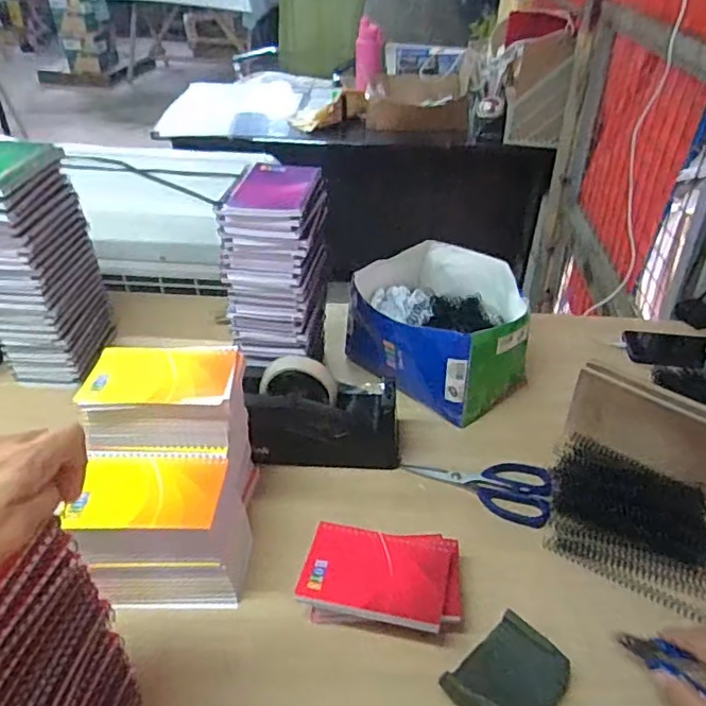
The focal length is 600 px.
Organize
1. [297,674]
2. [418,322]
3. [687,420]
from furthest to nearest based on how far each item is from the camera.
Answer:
[418,322] → [687,420] → [297,674]

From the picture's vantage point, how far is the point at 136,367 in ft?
1.988

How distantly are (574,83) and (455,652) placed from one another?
6.413 ft

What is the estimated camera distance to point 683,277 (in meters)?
1.095

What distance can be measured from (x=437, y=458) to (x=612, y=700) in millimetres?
327

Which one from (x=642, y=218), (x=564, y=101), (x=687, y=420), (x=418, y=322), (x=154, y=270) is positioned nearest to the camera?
(x=687, y=420)

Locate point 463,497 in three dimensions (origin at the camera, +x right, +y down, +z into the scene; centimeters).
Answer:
(13.0, 16.7, 69.1)

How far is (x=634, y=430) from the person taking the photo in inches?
27.84

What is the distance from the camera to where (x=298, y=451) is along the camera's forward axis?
0.724 metres

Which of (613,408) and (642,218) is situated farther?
(642,218)

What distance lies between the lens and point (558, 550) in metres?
0.637

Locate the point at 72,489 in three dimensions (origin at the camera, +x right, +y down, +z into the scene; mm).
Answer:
(-166, 82, 376)

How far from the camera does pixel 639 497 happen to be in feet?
2.172

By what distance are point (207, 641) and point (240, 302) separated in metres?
0.365

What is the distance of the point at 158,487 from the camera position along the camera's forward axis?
0.560 metres

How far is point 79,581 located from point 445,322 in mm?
588

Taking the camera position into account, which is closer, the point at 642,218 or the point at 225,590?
the point at 225,590

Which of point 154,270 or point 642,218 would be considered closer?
point 154,270

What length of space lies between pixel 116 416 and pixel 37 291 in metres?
0.283

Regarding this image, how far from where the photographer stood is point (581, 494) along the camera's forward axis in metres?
0.686

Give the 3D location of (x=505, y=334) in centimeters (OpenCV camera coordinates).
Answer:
(19.9, -2.3, 76.2)

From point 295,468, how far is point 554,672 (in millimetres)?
353

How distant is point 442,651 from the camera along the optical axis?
557mm
